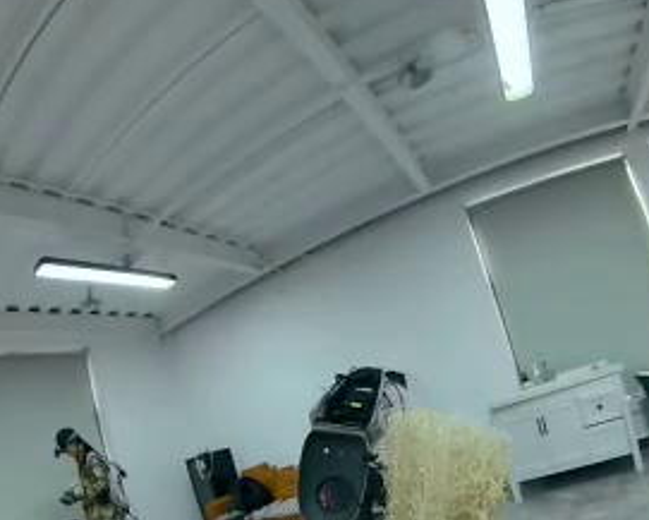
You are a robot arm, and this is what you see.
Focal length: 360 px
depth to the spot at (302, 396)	12.1 ft
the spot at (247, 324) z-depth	14.1 ft
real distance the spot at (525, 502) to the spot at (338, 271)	9.0 ft
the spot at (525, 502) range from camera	6.0 ft
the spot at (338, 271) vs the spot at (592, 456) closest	The spot at (592, 456)
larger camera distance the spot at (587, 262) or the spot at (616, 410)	The spot at (587, 262)
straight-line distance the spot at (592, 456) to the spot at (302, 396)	9.3 ft
